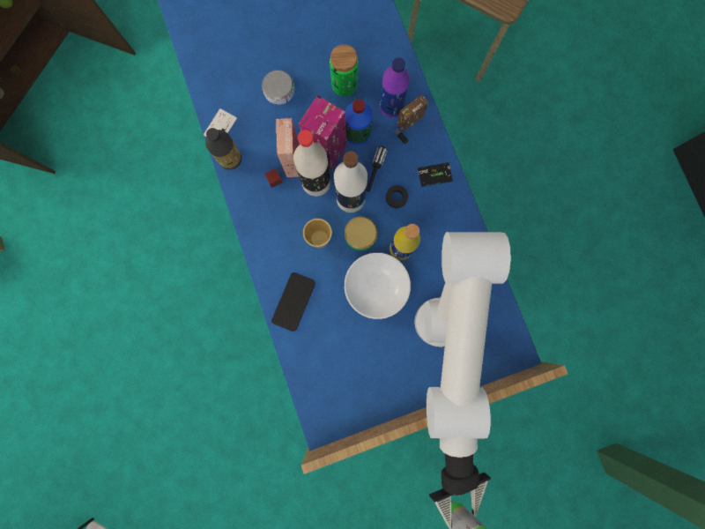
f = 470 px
Between the point at [139, 525] and the cup @ [317, 233], the nearer to the camera turns out to be the cup @ [317, 233].
The camera sees the can @ [360, 233] at a depth of 1.20 m.
The z-distance from the camera to the phone @ [293, 301] is 1.21 m.
